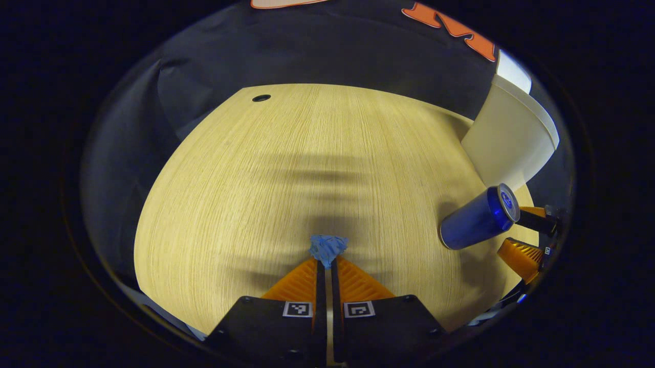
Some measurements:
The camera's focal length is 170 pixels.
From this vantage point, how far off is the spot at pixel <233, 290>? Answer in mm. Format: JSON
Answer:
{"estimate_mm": 122}
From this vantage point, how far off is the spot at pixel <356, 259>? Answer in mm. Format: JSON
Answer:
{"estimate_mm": 159}
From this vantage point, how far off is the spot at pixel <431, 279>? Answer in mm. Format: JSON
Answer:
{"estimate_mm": 145}
